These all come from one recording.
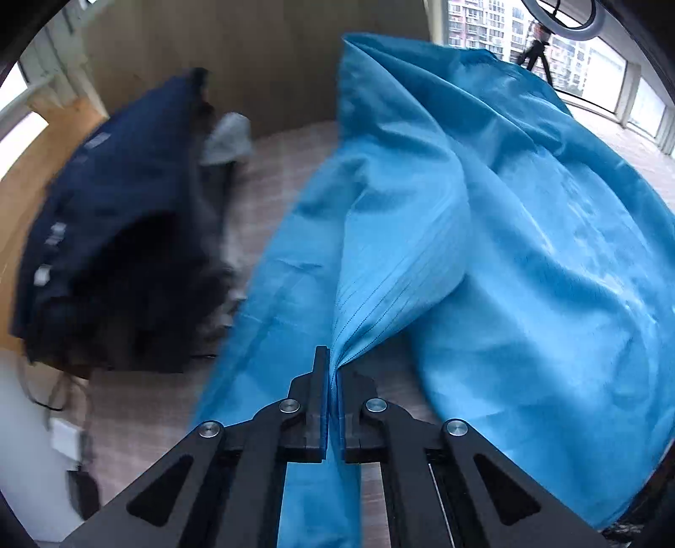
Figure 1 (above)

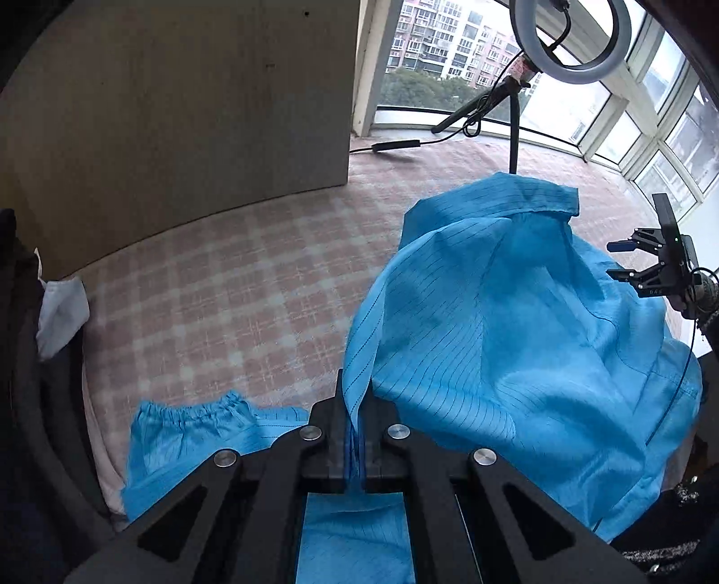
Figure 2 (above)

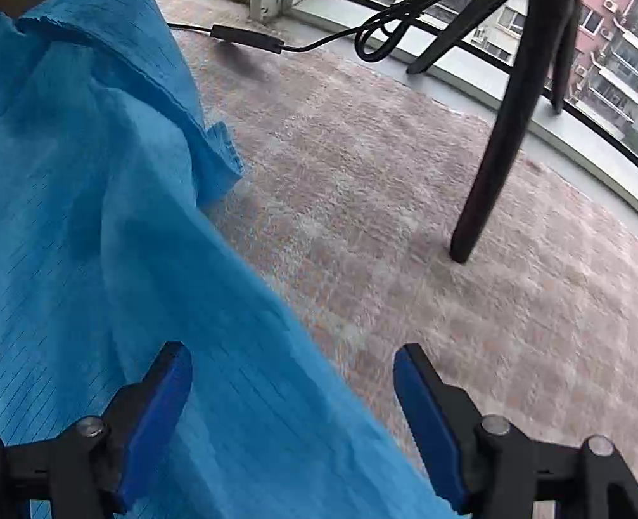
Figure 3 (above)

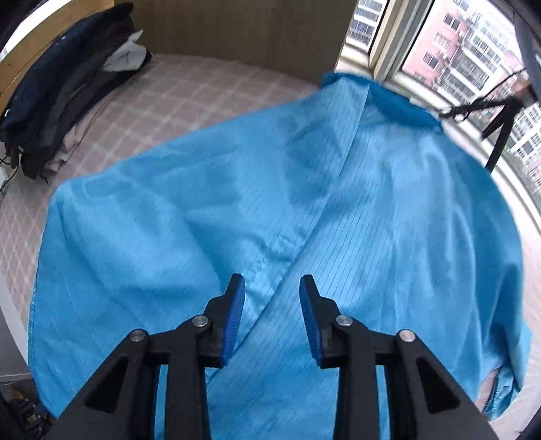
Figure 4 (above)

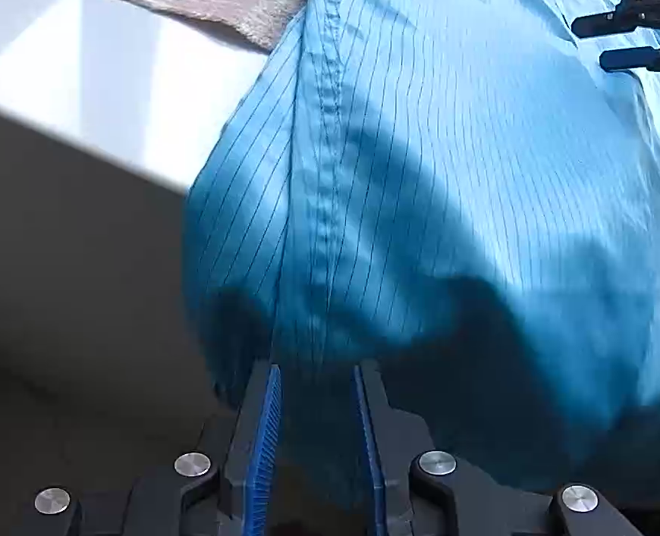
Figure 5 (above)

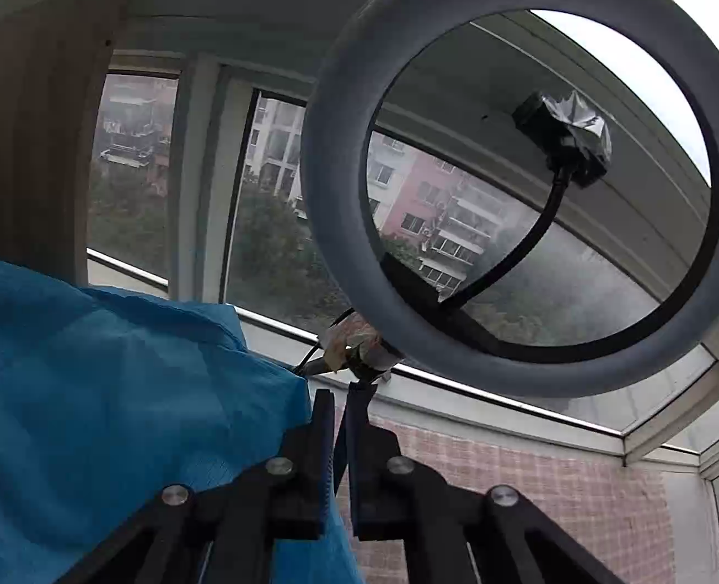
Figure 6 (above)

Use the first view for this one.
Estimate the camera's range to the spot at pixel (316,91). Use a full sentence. The camera sees the spot at pixel (316,91) at a depth of 327 mm.
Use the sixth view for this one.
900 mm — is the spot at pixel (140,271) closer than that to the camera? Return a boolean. true
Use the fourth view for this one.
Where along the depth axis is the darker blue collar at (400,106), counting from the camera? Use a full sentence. Looking through the camera, the darker blue collar at (400,106) is about 226 mm away.
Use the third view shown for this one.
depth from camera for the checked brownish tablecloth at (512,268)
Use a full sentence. In camera coordinates, the checked brownish tablecloth at (512,268) has a depth of 224 mm.
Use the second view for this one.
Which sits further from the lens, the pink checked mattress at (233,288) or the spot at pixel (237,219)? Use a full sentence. Comparing how far the spot at pixel (237,219) and the pink checked mattress at (233,288) are from the camera, the farther is the spot at pixel (237,219).
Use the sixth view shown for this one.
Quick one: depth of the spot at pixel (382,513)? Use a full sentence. The spot at pixel (382,513) appears at a camera distance of 64 mm.
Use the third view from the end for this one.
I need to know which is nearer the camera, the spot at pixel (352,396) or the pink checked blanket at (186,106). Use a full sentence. The spot at pixel (352,396) and the pink checked blanket at (186,106) differ in depth, and the closer of them is the spot at pixel (352,396).
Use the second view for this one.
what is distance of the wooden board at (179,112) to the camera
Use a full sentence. The camera is separated from the wooden board at (179,112) by 164 mm.
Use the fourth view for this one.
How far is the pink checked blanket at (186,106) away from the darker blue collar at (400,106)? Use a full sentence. The Euclidean distance from the pink checked blanket at (186,106) to the darker blue collar at (400,106) measures 289 mm.
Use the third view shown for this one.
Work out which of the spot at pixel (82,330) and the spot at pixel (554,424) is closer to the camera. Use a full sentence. Out of the spot at pixel (82,330) and the spot at pixel (554,424), closest to the camera is the spot at pixel (82,330).
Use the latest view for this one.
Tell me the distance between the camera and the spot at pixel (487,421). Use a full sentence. The distance between the lens and the spot at pixel (487,421) is 457 mm.
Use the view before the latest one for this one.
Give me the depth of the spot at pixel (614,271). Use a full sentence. The camera is separated from the spot at pixel (614,271) by 190 mm.
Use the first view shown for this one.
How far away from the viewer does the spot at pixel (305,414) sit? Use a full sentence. The camera's distance to the spot at pixel (305,414) comes out to 80 mm.
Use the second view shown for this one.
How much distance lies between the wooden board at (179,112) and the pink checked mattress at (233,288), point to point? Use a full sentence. Measured in 3D, the distance from the wooden board at (179,112) to the pink checked mattress at (233,288) is 176 mm.
